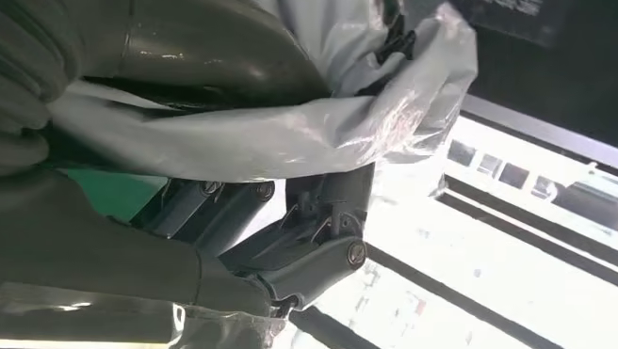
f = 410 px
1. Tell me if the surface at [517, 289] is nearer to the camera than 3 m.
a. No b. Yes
b
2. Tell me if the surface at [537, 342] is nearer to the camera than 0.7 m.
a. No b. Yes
a
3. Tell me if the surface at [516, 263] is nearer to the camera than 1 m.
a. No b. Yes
a
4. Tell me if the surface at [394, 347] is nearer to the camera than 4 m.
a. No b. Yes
b
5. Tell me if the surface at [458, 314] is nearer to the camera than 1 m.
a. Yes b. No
b
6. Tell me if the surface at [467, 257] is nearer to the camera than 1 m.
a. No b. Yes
a
